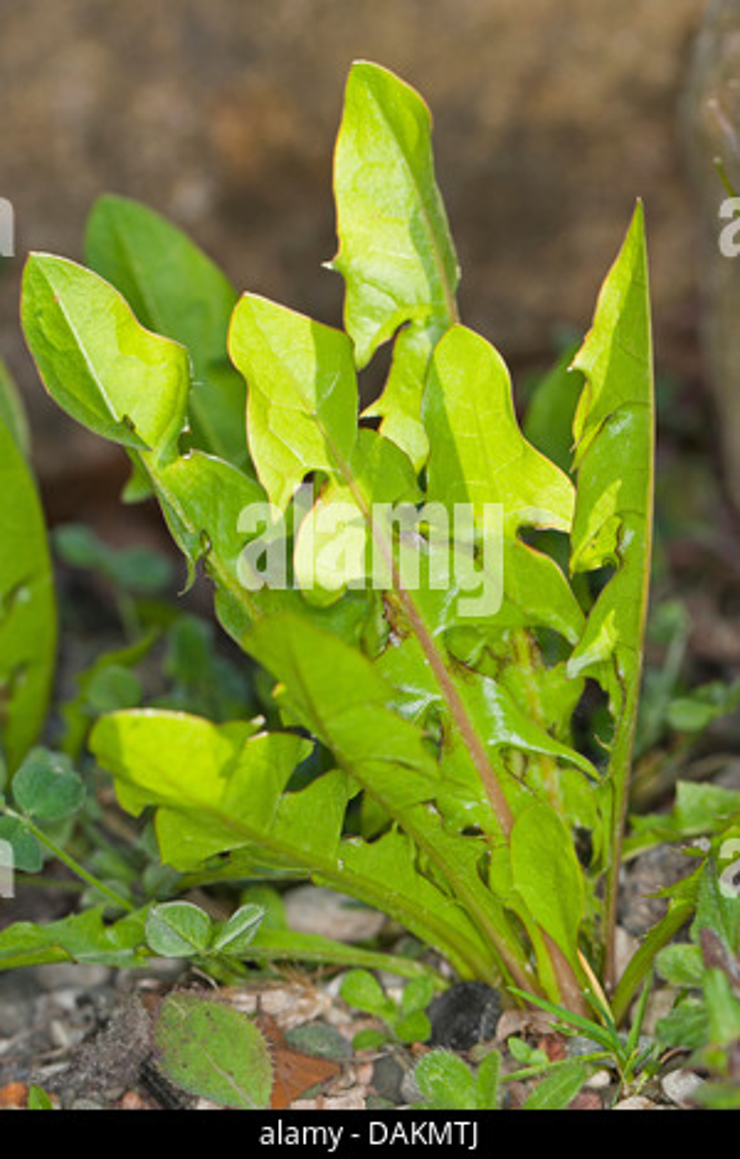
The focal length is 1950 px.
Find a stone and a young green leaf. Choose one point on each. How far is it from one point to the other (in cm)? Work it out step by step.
Stone: at (464, 1014), depth: about 34.7 cm
Young green leaf: at (620, 516), depth: about 33.0 cm
Gap in the image plane: about 9.2 cm
Depth gap = 34.7 - 33.0 = 1.7 cm
Total distance = sqrt(gap in the image plane^2 + depth gap^2) = sqrt(9.2^2 + 1.7^2) = 9.4 cm
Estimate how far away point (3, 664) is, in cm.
41.3
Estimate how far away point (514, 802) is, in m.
0.34
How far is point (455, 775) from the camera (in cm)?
33.4
